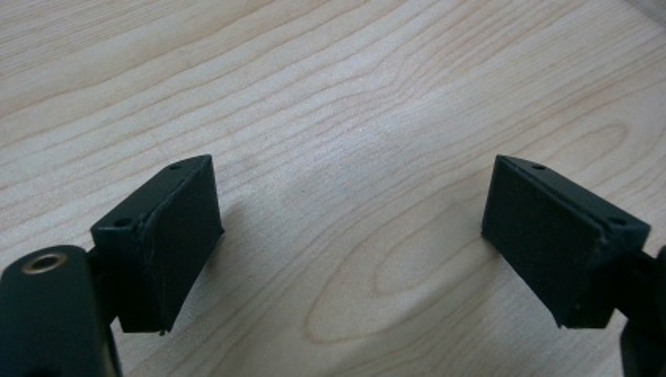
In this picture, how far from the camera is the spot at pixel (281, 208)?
Around 10.4 centimetres.
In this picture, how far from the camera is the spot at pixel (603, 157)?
Around 11.3 centimetres.
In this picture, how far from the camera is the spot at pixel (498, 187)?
Around 8.8 centimetres.
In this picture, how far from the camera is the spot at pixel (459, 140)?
Around 11.4 centimetres.
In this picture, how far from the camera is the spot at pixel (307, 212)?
Around 10.3 centimetres.
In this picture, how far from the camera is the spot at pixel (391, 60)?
Around 12.7 centimetres.
